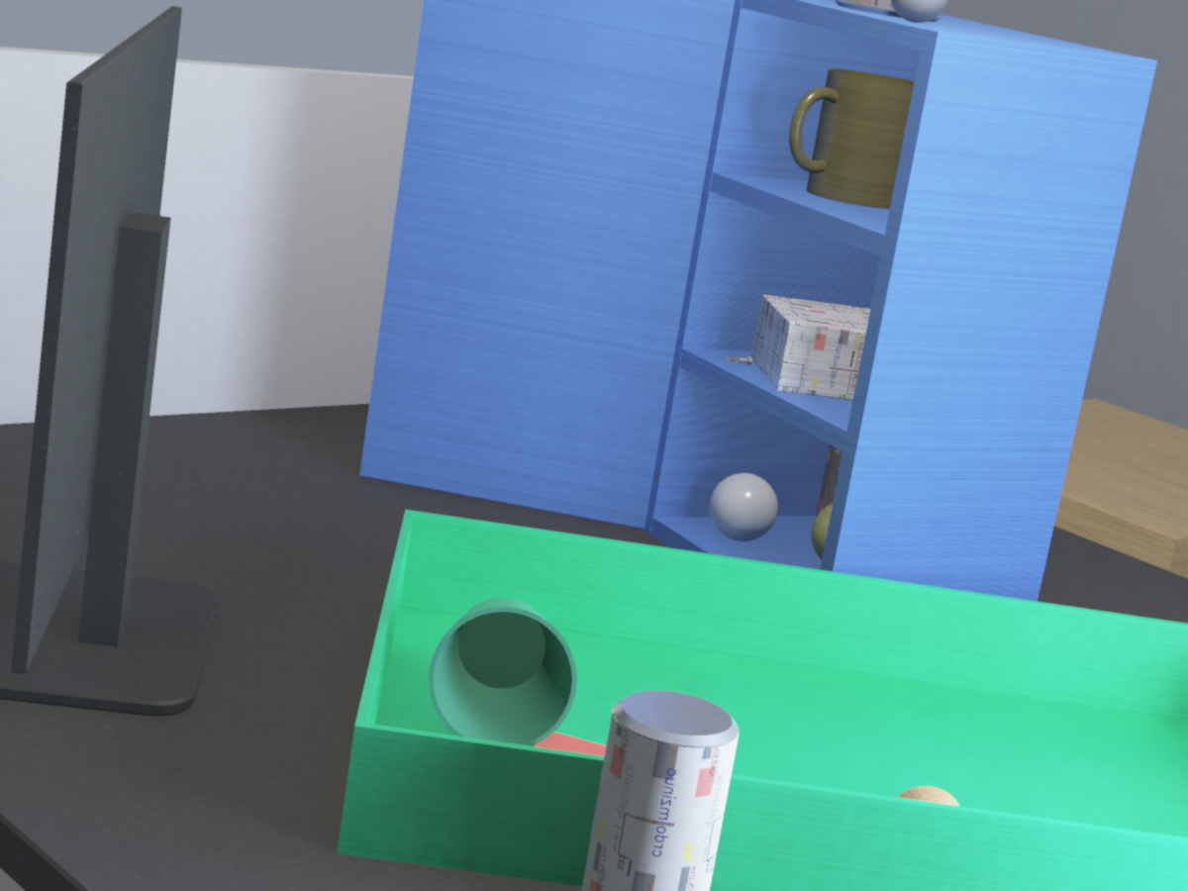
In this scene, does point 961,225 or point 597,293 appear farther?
point 597,293

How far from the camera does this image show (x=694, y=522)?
1.831 metres

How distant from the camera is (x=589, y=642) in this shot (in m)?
1.542

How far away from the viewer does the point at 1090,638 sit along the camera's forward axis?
61.52 inches

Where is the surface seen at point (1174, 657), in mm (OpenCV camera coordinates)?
(423, 155, 1568)

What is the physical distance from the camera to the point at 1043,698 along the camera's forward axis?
5.165 feet

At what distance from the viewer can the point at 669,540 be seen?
70.97 inches

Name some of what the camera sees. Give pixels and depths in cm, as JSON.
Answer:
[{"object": "ball", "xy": [743, 507], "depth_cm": 176.6}, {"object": "mug", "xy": [854, 137], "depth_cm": 168.1}]

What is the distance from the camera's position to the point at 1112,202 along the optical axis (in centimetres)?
163.2

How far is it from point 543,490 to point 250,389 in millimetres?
336

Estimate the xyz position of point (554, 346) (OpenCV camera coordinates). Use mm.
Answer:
(-33, -83, 1806)

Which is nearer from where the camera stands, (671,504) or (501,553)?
(501,553)

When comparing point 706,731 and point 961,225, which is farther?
point 961,225

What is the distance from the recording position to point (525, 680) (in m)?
1.391

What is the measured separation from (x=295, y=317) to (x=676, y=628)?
62.4 centimetres

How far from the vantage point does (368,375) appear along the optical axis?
6.869 feet

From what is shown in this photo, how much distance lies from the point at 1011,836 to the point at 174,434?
0.964 metres

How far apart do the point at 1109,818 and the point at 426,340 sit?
2.372ft
